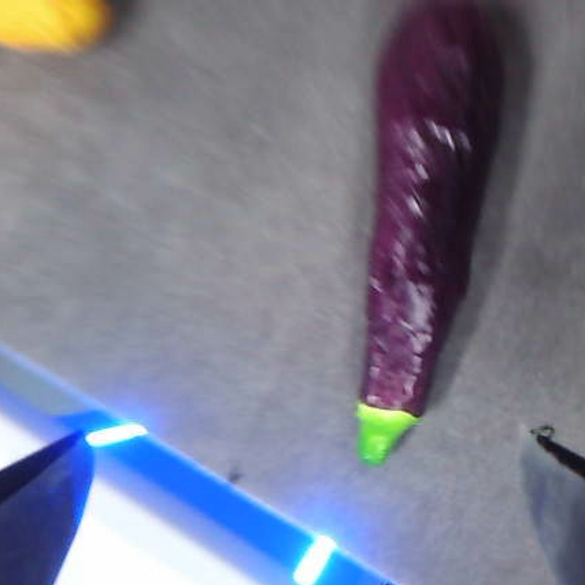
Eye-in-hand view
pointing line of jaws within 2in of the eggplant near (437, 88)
No
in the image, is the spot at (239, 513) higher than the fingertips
No
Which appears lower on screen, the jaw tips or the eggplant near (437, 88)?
The jaw tips
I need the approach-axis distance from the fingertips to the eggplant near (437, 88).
Approximately 3.7in
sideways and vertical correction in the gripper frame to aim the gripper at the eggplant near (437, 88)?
1.6in to the right; 2.8in up
